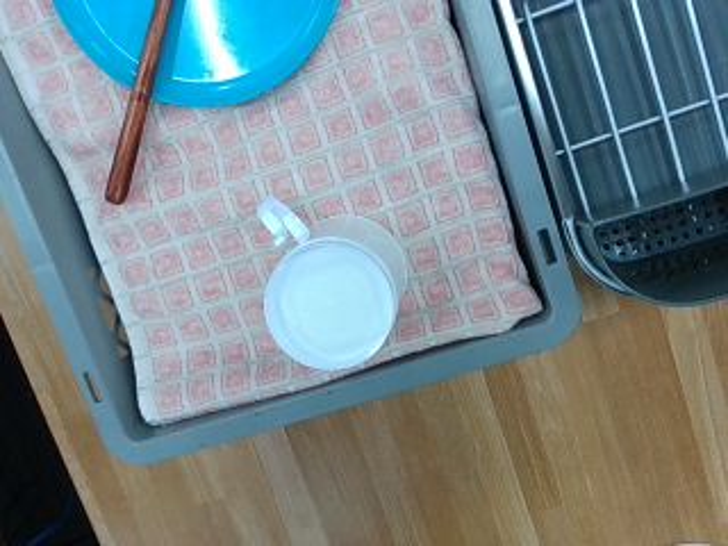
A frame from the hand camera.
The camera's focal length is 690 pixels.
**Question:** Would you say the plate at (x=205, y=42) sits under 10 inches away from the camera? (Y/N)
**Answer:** N.

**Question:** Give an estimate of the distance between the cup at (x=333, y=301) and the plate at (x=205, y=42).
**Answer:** ~6.8 inches.

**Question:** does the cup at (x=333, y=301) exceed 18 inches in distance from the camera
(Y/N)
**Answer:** N.

